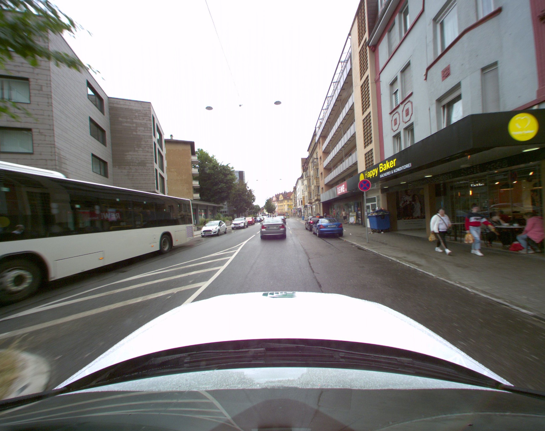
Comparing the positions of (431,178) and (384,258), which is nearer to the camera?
(384,258)

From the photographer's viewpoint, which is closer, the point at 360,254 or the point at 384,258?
the point at 384,258

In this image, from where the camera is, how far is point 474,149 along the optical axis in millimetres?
5163

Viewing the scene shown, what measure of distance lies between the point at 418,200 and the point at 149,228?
52.5 feet

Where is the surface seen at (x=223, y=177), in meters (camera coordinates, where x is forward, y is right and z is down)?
(52.08, -13.60, -9.18)

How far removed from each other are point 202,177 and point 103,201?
47551mm

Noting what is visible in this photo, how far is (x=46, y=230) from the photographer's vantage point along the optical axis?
222 inches

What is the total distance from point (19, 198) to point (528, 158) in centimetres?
1512

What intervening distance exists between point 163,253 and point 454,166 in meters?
13.1

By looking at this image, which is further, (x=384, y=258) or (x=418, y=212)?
(x=418, y=212)

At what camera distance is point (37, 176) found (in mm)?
5045

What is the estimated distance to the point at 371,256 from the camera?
7.44 metres

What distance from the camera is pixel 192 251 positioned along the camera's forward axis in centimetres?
1006

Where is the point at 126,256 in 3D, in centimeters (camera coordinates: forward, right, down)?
(756, -558, 154)

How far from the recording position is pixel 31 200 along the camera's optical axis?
6651 mm

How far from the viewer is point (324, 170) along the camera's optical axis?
3363 cm

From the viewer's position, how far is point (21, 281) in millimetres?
4552

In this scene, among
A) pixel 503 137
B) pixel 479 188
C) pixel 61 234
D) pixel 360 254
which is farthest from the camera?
pixel 479 188

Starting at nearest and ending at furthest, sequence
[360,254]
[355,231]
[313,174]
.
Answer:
[360,254], [355,231], [313,174]

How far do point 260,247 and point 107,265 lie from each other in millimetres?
5788

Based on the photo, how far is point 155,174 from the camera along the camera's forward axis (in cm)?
2645

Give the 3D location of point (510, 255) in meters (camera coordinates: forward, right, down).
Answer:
(5.86, 6.74, 1.16)

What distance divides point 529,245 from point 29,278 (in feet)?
44.2
